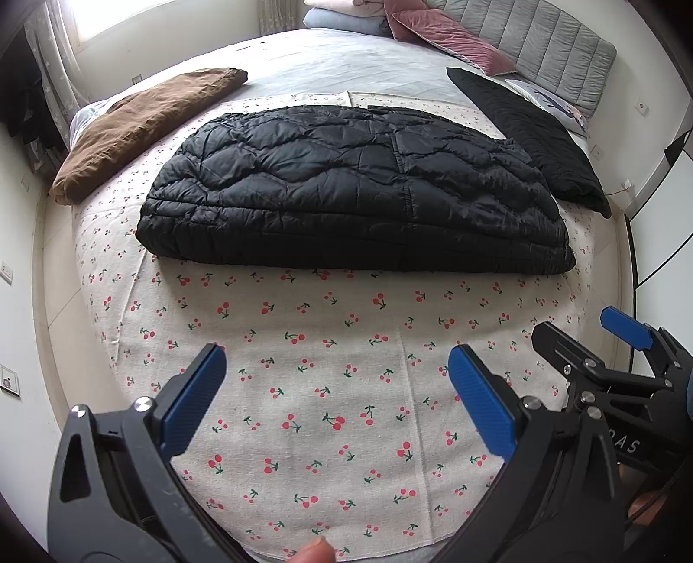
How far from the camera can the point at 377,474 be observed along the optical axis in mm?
178

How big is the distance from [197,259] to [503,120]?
71.9 centimetres

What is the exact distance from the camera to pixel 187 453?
0.559 ft

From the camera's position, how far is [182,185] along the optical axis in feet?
0.845

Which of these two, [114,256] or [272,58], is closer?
[114,256]

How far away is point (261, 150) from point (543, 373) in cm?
42.7

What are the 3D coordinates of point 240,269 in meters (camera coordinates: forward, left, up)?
(0.275, 0.104, 0.007)

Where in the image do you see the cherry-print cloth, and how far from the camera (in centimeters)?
[329, 390], 21.7 centimeters

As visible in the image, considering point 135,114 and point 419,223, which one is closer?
point 419,223

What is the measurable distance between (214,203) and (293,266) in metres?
0.107

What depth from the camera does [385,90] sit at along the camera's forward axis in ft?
1.758

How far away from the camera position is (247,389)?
0.697 feet

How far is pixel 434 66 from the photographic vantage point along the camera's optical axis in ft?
2.436

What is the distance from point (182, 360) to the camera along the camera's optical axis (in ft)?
0.711

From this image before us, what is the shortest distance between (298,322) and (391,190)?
0.518 ft

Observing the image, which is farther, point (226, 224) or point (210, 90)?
point (210, 90)

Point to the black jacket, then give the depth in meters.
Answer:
(353, 191), 0.247 meters

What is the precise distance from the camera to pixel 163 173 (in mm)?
270

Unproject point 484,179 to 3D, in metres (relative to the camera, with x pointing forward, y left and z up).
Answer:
(0.277, -0.182, 0.120)
